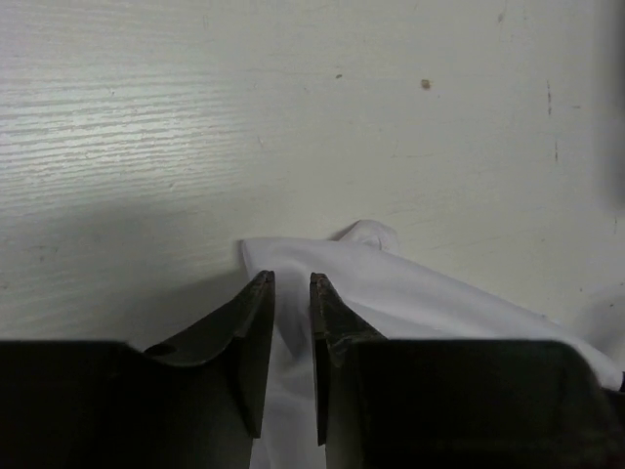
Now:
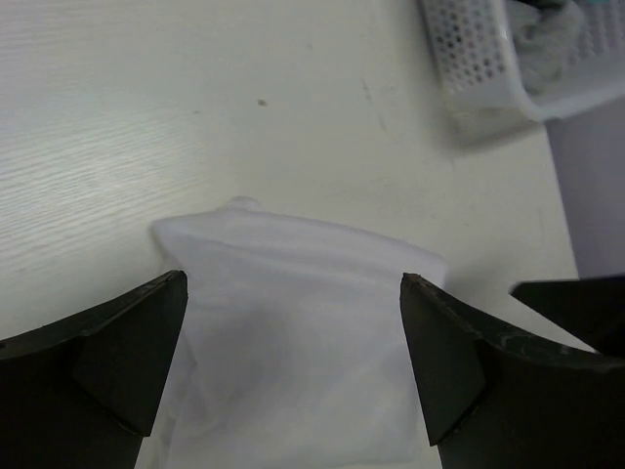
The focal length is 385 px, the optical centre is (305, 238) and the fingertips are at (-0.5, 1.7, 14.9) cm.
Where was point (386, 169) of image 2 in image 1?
[545, 215]
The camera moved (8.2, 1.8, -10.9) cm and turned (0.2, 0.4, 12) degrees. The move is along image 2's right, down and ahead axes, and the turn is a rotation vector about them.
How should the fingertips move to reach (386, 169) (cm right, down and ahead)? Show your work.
Match in image 1: (545, 215)
Lens distortion: small
Corrected for the turn = (545, 215) rotated by (-0.2, -0.4, -12) degrees = (531, 168)
Parallax in x = 531 − 386 = 145 px
Pixels from centre = 531 − 305 = 226 px
Depth = (focal length × move right − pixels from centre × move ahead) / parallax = (385 × 8.2 − 226 × (-10.9)) / 145 = (3157 − (-2463.4)) / 145 = 5620.4 / 145 = 38.8 cm
Right of the camera = (x − centre x) × depth / focal length = (386 − 305) × 38.8 / 385 = 8.2 cm
Down from the camera = (y − centre y) × depth / focal length = (169 − 238) × 38.8 / 385 = -7.0 cm
Offset = (right, down, depth) − fingertips = (8.2, -7.0, 38.8) − (-0.5, 1.7, 14.9) = (8.7, -8.7, 23.9) cm
Is that point where the fingertips would close? no
